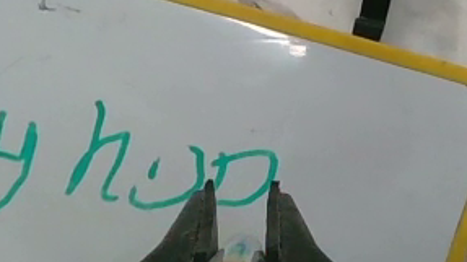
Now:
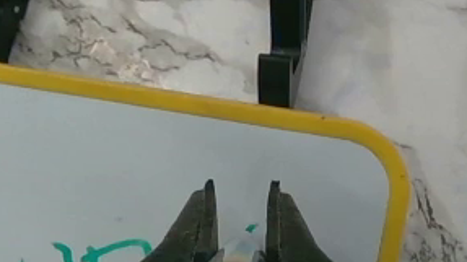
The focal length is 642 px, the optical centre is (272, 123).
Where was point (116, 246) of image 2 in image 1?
[246, 154]
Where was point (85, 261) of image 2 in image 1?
[215, 165]
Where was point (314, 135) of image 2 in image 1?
[428, 76]
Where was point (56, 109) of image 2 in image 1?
[208, 29]
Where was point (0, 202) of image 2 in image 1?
[144, 104]
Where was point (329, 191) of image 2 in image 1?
[433, 124]
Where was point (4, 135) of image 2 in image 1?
[157, 46]
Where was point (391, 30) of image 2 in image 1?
[459, 18]
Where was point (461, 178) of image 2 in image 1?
out of view
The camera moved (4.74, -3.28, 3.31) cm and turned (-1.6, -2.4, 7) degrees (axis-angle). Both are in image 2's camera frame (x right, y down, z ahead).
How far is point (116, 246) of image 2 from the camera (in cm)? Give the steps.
Same point in image 1: (246, 154)
Lens distortion: small
Without the rotation = (246, 154) rotated by (1.6, 2.4, -7) degrees = (276, 137)
Disparity in x = 276 − 116 = 160 px
Pixels from centre = 276 − 272 = 4 px
Depth = (focal length × move right − pixels from centre × move ahead) ÷ disparity = (642 × 4.74 − 4 × 3.31) ÷ 160 = (3043.08 − 13.24) ÷ 160 = 3029.84 ÷ 160 = 18.9 cm
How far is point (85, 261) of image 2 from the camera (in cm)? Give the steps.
Same point in image 1: (215, 165)
Lens distortion: small
Without the rotation = (215, 165) rotated by (1.6, 2.4, -7) degrees = (246, 152)
Disparity in x = 246 − 85 = 161 px
Pixels from centre = 246 − 272 = -26 px
Depth = (focal length × move right − pixels from centre × move ahead) ÷ disparity = (642 × 4.74 − (-26) × 3.31) ÷ 161 = (3043.08 − (-86.06)) ÷ 161 = 3129.14 ÷ 161 = 19.4 cm
